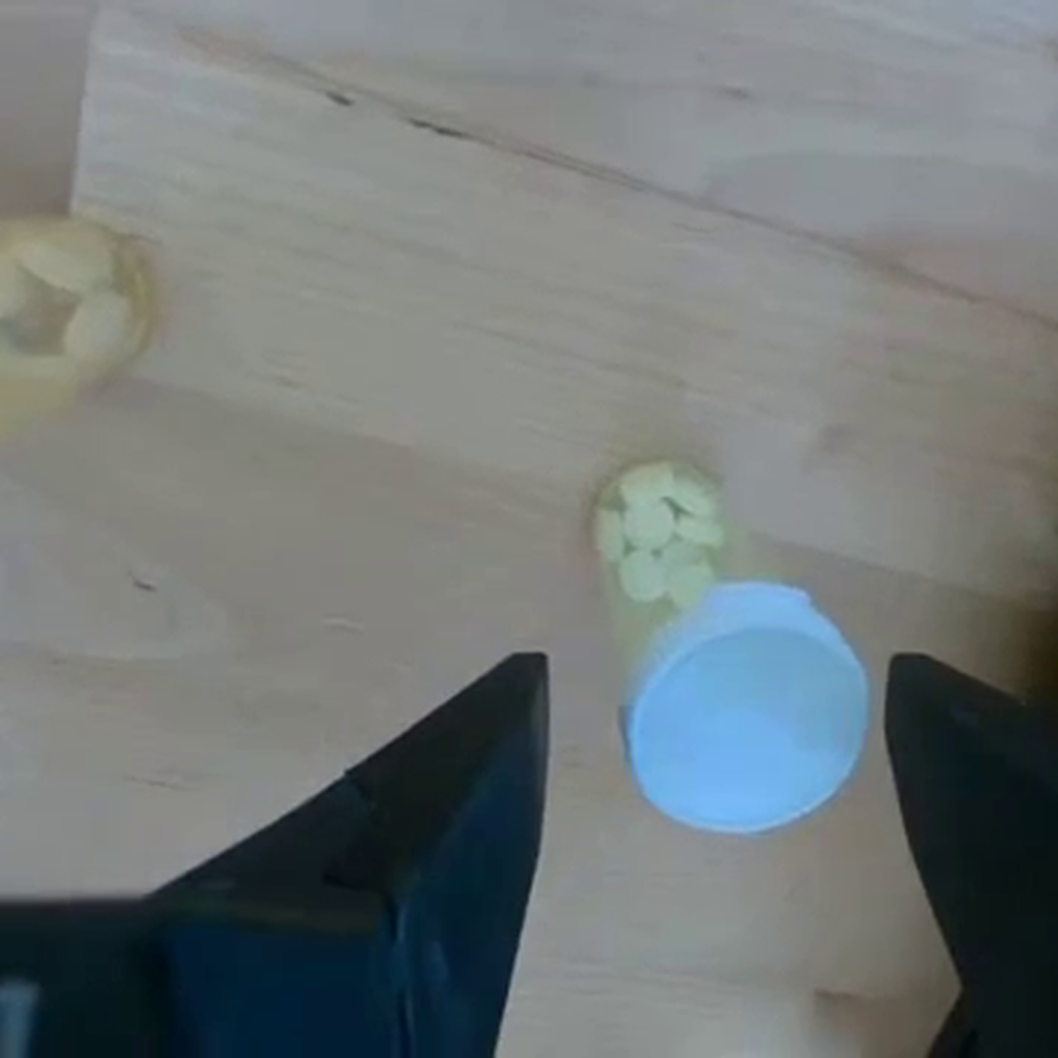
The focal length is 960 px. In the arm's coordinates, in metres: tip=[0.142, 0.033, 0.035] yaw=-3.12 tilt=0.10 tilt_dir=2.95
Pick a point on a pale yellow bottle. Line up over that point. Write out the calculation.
Pale yellow bottle: at (739, 706)
Going straight down, the gripper lands at: (735, 690)
Error right in the image ≈ -0.002 m
Error up in the image ≈ 0.006 m
Image right, in the arm's axes = (cos(yaw), sin(yaw)) = (cos(-3.12), sin(-3.12)) = (-1.000, -0.022)
Image up, in the arm's axes = (-sin(yaw), cos(yaw)) = (0.022, -1.000)
Move = error right × image right + error up × image up = -0.002 × (-1.000, -0.022) + 0.006 × (0.022, -1.000) = (0.002, -0.006) m
Target = tip + move = (0.142, 0.033) + (0.002, -0.006) = (0.144, 0.027) m
Length of the move = √(0.002² + (-0.006)²) = 0.006 m
Lined up already (within 0.02 m)? 0.006 < 0.02, so yes
